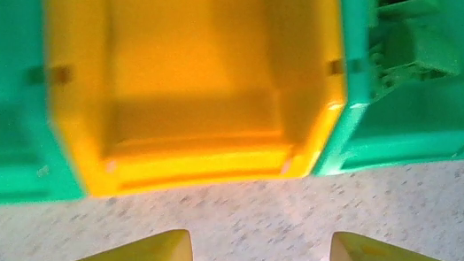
Does the orange bin seen at x=196, y=33 have to be shifted right or left in the frame to come in line with the gripper?

Right

Should the gripper go up or down in the frame to approach the orange bin seen at x=196, y=33?

Up

